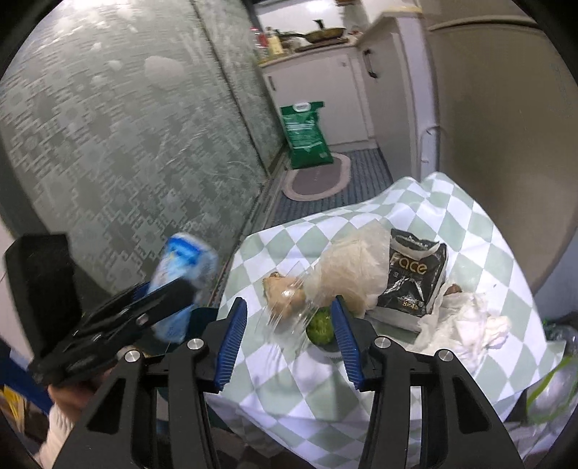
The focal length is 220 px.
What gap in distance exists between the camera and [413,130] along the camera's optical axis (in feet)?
1.463

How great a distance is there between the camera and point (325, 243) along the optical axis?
8.48 inches

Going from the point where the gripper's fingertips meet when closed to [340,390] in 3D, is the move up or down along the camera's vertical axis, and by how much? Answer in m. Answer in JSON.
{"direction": "down", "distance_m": 0.057}

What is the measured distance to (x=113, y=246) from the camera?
34.7cm

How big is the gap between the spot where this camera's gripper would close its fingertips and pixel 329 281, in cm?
4.0

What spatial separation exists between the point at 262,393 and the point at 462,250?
0.203 m

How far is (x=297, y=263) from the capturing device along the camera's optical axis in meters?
0.215

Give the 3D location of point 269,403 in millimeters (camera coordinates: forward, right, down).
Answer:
(121, -13, 109)

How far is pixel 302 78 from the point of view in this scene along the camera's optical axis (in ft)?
3.477

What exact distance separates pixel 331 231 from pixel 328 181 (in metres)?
1.011

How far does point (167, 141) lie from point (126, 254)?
319 mm

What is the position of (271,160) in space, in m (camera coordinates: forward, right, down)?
(1.193, -0.100, -0.466)

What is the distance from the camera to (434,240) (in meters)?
0.176

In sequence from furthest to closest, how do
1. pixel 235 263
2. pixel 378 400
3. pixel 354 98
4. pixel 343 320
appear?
pixel 354 98
pixel 235 263
pixel 343 320
pixel 378 400

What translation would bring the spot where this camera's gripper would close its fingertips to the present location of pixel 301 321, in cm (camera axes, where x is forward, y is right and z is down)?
(4.0, 0.9, 2.7)

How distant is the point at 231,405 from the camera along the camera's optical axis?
5.13 inches

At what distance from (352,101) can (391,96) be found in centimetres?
71.4

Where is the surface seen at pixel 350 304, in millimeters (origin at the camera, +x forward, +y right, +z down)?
(138, 40, 40)

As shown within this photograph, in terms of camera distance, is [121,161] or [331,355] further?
[121,161]

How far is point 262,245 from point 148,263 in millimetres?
351

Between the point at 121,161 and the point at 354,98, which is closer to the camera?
the point at 121,161

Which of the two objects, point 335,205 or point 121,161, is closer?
point 121,161

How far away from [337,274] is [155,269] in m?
0.462

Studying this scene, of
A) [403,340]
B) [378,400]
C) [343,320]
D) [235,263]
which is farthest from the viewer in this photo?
[235,263]

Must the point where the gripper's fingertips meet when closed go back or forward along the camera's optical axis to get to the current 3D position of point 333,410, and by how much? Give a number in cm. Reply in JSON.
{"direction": "back", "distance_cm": 2.3}

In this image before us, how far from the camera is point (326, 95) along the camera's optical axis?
1.118 metres

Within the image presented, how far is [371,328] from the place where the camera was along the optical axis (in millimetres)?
87
